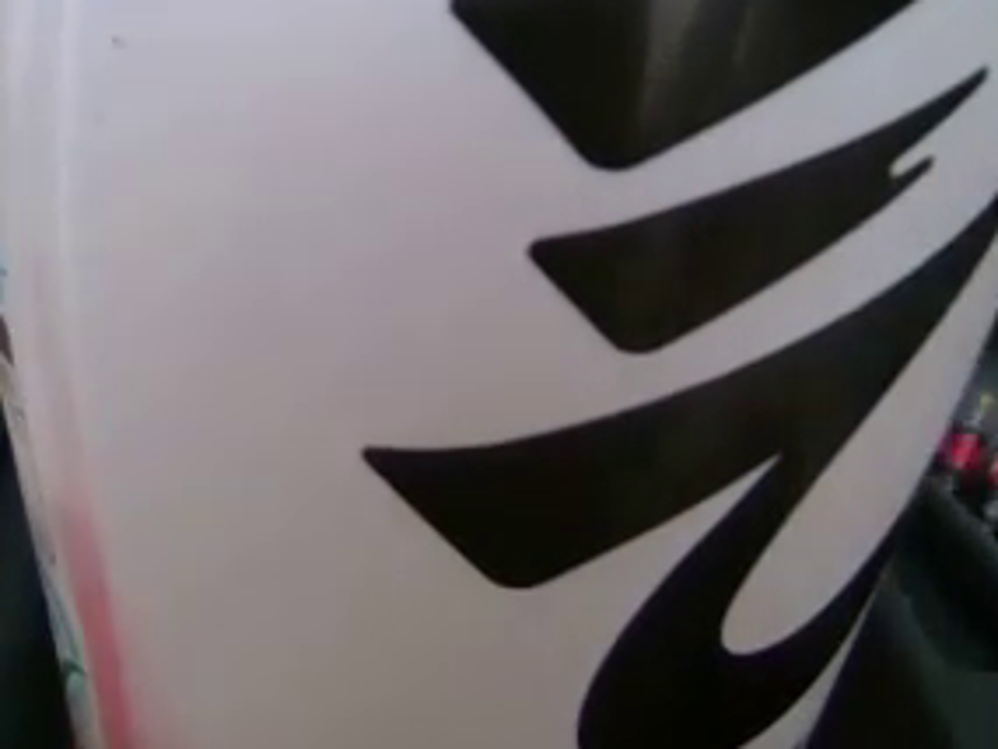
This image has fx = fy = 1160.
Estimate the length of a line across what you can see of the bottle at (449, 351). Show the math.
Real span ≈ 5.9 cm
Endpoints: (5, 351), (978, 351)
Span in the image = 978 − 5 = 973 px
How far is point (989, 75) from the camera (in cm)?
6.2
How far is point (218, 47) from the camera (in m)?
0.06
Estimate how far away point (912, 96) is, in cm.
6.0
